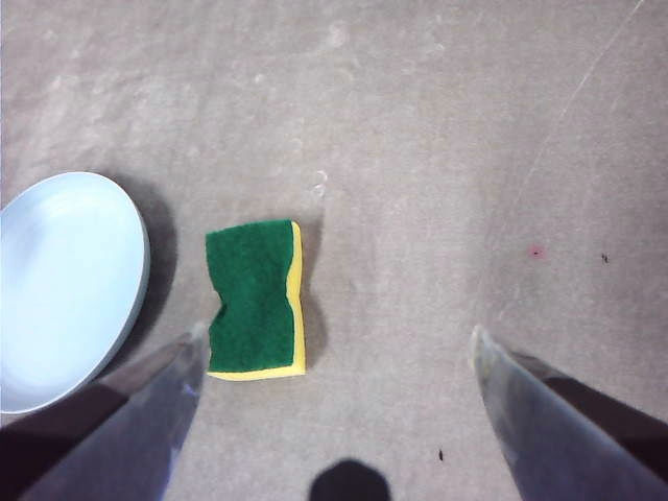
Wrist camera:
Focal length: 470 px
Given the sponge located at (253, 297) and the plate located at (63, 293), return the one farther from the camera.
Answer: The plate, I'd say.
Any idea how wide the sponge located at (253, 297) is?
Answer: Close to 5.4 centimeters.
